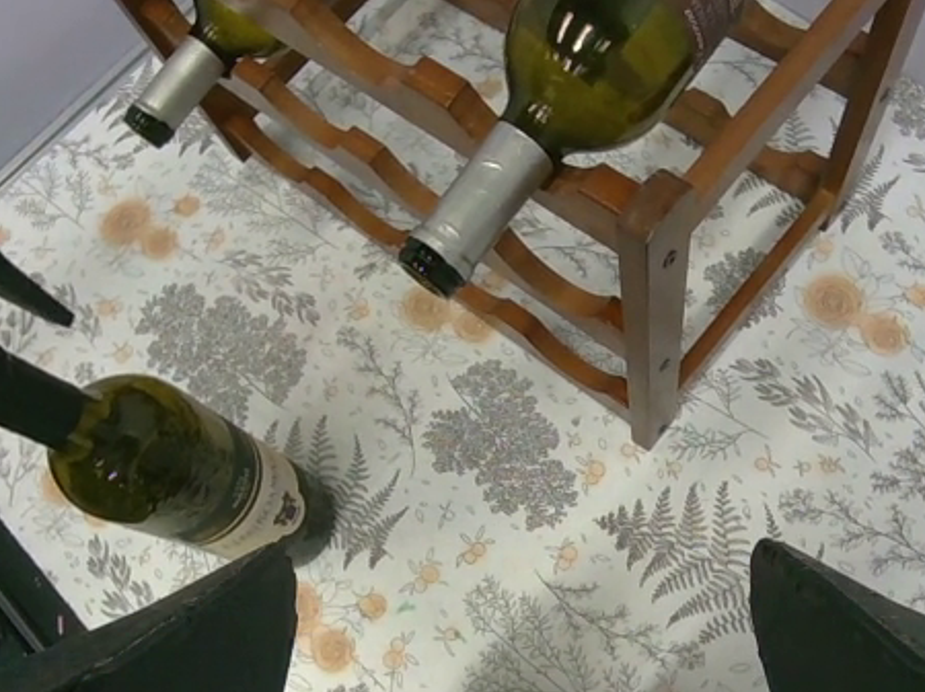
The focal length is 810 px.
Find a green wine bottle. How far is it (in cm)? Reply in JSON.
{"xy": [609, 40], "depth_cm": 29.7}
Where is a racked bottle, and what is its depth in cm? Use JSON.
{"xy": [225, 35], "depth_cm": 49.7}
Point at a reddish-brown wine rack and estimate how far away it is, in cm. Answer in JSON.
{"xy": [646, 220], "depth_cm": 29.2}
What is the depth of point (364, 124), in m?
0.657
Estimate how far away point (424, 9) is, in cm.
68.2
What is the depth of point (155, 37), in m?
0.534
